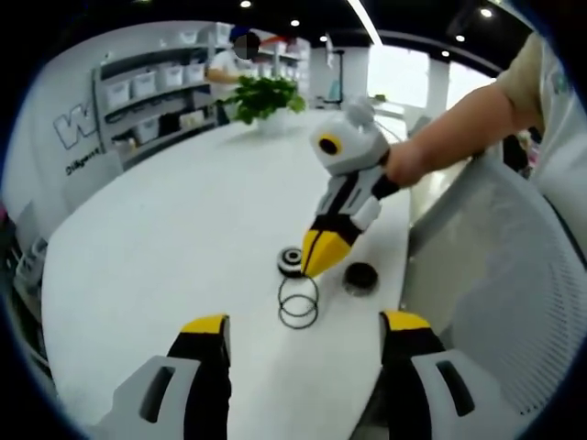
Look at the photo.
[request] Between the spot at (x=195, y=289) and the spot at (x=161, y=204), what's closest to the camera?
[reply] The spot at (x=195, y=289)
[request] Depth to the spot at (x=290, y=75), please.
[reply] Around 3036 mm
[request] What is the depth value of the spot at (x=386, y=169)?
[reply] Around 201 mm
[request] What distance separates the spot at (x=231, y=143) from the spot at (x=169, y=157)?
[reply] Around 322 mm
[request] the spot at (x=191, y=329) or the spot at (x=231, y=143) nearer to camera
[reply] The spot at (x=191, y=329)
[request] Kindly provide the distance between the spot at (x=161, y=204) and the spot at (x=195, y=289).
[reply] Around 295 mm
